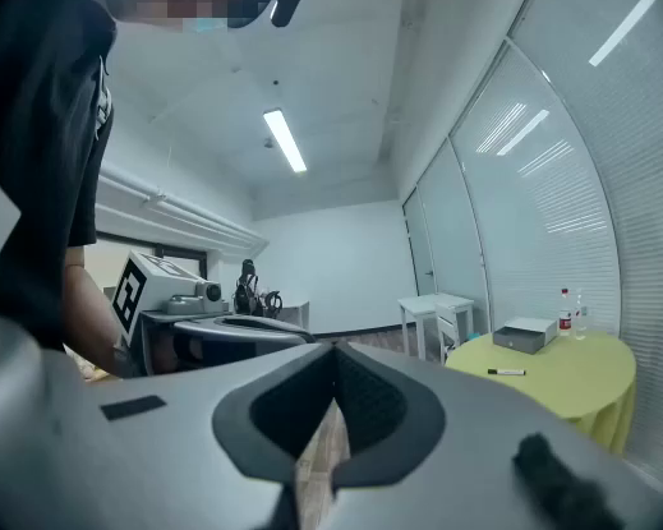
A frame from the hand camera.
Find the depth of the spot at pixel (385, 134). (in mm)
2983 mm.

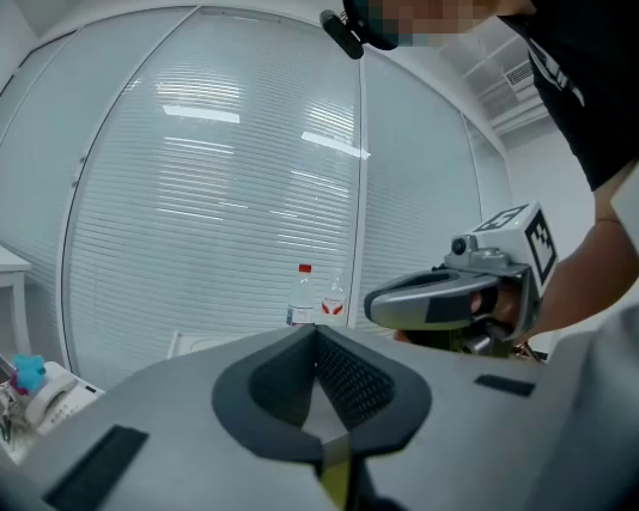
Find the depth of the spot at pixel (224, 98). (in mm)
520 mm.

